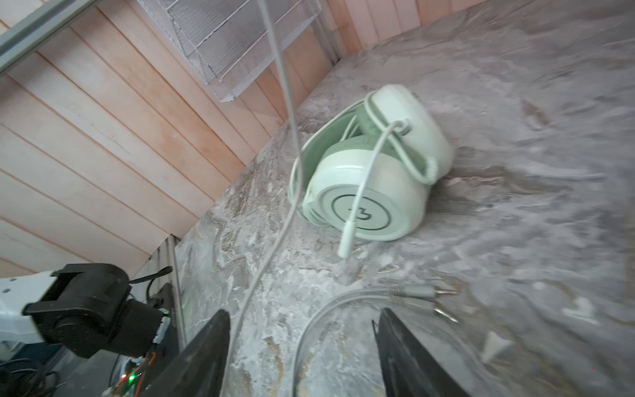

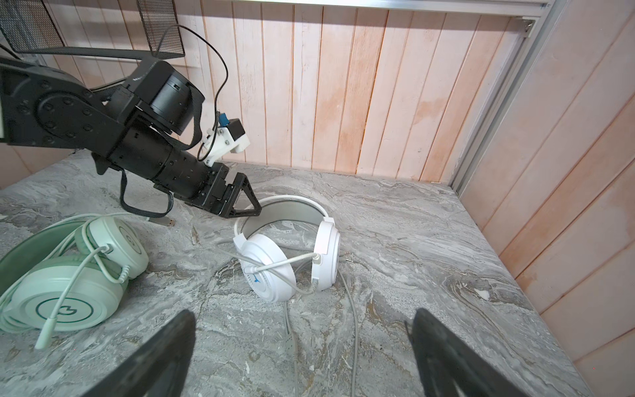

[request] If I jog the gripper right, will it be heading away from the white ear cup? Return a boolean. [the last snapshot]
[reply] true
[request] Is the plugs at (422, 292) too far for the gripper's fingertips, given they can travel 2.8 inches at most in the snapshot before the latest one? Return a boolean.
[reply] true
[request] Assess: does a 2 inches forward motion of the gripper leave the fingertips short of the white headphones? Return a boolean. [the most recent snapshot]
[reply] true
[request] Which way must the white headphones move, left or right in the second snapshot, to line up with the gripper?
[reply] right
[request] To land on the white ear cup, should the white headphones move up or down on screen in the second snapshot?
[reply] up
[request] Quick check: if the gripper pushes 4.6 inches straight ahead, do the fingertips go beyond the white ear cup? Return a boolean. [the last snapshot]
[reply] false
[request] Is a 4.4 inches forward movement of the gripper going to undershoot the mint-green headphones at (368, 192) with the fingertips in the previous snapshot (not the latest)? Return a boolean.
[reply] false
